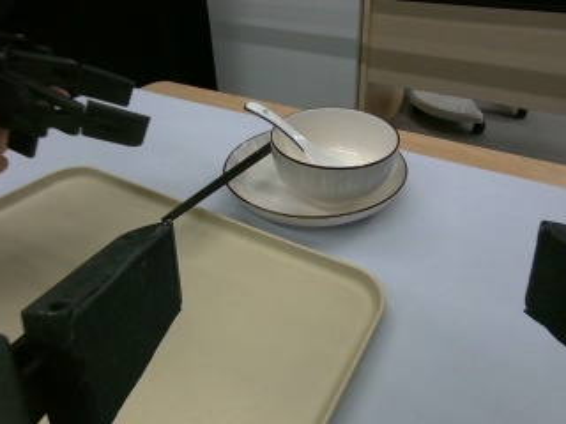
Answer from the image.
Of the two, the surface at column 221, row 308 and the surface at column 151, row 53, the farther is the surface at column 151, row 53.
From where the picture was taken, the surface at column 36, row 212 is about 39.0 cm away.
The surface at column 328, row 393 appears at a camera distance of 22.3 cm.
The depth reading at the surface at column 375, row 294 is 26.9 cm.
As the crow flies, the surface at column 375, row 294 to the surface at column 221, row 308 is 11.0 cm.
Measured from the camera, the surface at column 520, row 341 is 23.9 cm away.
